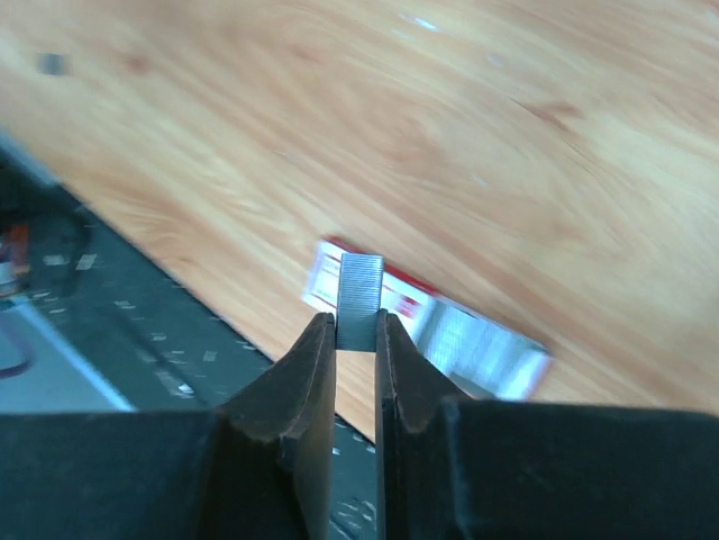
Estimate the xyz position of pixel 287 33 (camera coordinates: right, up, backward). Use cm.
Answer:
(-4.0, 13.0, -26.3)

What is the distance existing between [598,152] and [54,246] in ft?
1.27

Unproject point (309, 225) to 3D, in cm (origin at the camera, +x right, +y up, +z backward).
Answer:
(-2.9, 2.6, -27.9)

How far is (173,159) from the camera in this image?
0.32 m

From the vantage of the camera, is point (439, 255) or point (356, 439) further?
point (356, 439)

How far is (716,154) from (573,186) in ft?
0.17

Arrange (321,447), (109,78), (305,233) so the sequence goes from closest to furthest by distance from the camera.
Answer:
(321,447)
(305,233)
(109,78)

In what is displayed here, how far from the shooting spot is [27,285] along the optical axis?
0.41 meters

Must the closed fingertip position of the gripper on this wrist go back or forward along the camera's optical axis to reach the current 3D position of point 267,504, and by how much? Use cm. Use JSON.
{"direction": "back", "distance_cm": 9.4}

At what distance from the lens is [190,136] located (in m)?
0.31

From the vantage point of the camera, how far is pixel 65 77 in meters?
0.35

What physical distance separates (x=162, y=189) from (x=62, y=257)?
121 millimetres

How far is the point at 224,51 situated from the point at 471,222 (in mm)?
178

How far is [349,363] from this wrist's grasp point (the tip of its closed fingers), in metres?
0.14

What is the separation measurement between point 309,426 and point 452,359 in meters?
0.18

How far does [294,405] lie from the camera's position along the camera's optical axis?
0.08 meters

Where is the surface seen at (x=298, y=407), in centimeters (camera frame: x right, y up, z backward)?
(-1.0, -2.3, -7.9)

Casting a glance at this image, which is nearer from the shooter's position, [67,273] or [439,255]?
[439,255]

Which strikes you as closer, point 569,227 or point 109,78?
point 569,227

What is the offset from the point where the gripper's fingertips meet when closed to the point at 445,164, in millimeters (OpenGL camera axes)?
(51, 69, -90)

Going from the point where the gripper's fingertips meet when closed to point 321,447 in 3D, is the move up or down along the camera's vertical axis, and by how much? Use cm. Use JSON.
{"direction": "down", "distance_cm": 1.7}

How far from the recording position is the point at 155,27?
303 mm

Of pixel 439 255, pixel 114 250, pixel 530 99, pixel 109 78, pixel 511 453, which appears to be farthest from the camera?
pixel 114 250

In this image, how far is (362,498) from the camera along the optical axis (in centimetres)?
29.6

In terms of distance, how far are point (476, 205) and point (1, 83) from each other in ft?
1.30

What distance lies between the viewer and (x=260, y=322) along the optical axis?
0.31 m

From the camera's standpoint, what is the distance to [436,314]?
0.802ft
